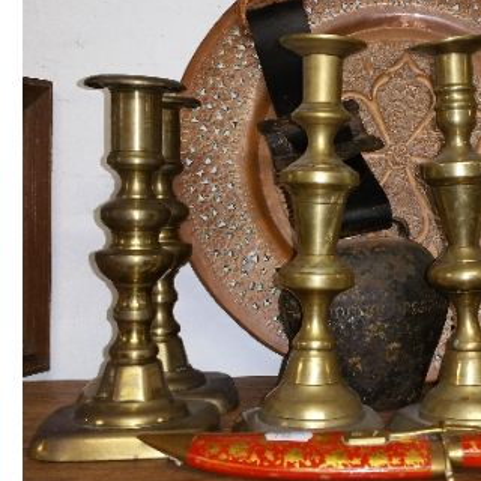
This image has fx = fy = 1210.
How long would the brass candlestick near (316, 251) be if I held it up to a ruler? 24.8 cm
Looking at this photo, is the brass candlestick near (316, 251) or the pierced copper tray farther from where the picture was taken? the pierced copper tray
